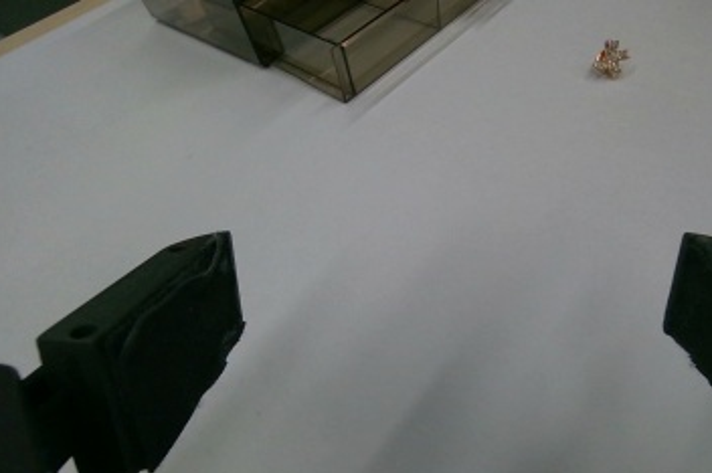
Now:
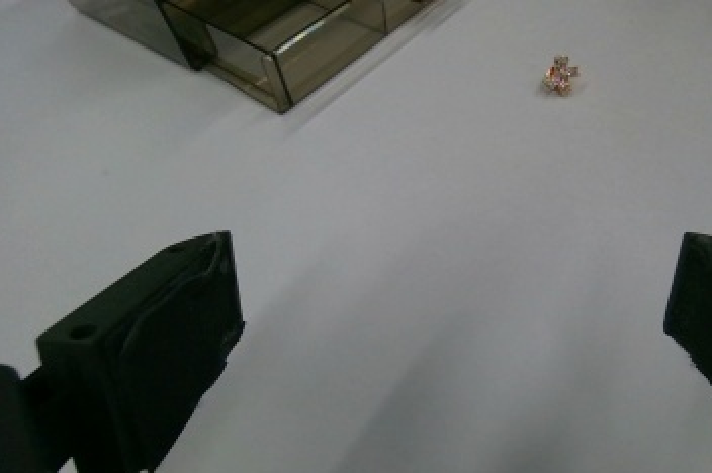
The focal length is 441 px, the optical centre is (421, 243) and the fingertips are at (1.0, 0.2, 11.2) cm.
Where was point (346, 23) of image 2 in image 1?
[401, 20]
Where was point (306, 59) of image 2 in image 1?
[366, 53]
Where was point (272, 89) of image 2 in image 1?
[337, 80]
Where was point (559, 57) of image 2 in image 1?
[610, 41]
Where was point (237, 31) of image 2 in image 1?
[306, 27]
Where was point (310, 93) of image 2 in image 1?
[371, 83]
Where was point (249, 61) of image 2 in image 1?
[316, 55]
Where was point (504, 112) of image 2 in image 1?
[556, 95]
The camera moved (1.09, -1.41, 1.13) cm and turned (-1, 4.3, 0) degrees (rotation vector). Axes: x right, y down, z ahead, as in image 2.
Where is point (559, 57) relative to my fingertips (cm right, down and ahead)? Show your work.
In image 1: (610, 41)
Lens distortion: small
Without the rotation = (610, 41) rotated by (1, -4.3, 0) degrees = (573, 38)
Disparity in y = 38 − 57 = -19 px
Pixels from centre = 38 − 243 = -205 px
Depth = (focal length × move down − pixels from centre × move ahead) / disparity = (441 × (-1.41) − (-205) × 1.13) / (-19) = (-621.81 − (-231.65)) / (-19) = -390.16 / (-19) = 20.5 cm
Right of the camera = (x − centre x) × depth / focal length = (559 − 421) × 20.5 / 441 = 6.4 cm
Down from the camera = (y − centre y) × depth / focal length = (57 − 243) × 20.5 / 441 = -8.6 cm
Offset = (right, down, depth) − fingertips = (6.4, -8.6, 20.5) − (1.0, 0.2, 11.2) = (5.4, -8.8, 9.3) cm
Would closing now pinch that exact spot? no
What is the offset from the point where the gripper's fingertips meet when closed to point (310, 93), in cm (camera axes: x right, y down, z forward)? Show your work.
In image 1: (371, 83)
Lens distortion: small
Without the rotation = (371, 83) rotated by (1, -4.3, 0) degrees = (337, 72)
Disparity in x = 337 − 310 = 27 px
Pixels from centre = 337 − 421 = -84 px
Depth = (focal length × move right − pixels from centre × move ahead) / disparity = (441 × 1.09 − (-84) × 1.13) / 27 = (480.69 − (-94.92)) / 27 = 575.61 / 27 = 21.3 cm
Right of the camera = (x − centre x) × depth / focal length = (310 − 421) × 21.3 / 441 = -5.4 cm
Down from the camera = (y − centre y) × depth / focal length = (93 − 243) × 21.3 / 441 = -7.2 cm
Offset = (right, down, depth) − fingertips = (-5.4, -7.2, 21.3) − (1.0, 0.2, 11.2) = (-6.4, -7.4, 10.1) cm
Would closing now pinch that exact spot? no
